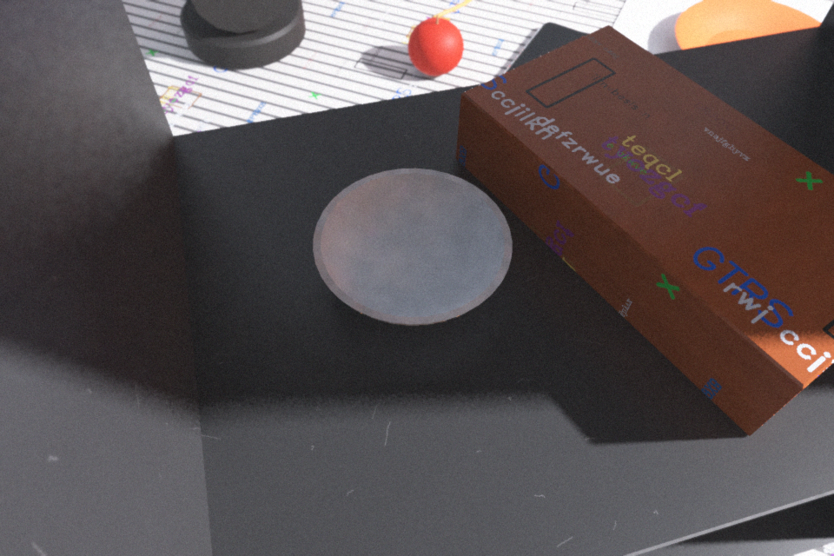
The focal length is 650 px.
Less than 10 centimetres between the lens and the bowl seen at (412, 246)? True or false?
False.
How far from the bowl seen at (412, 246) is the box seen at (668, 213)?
About 10.0 centimetres.
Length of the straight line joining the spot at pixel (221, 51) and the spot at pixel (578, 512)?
About 64.9 centimetres.
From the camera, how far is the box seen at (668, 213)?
About 23.7 centimetres.
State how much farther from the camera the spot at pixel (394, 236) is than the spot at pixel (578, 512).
About 6.1 centimetres.
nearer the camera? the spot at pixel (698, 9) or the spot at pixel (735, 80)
The spot at pixel (735, 80).
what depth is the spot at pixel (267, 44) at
About 71.1 centimetres.
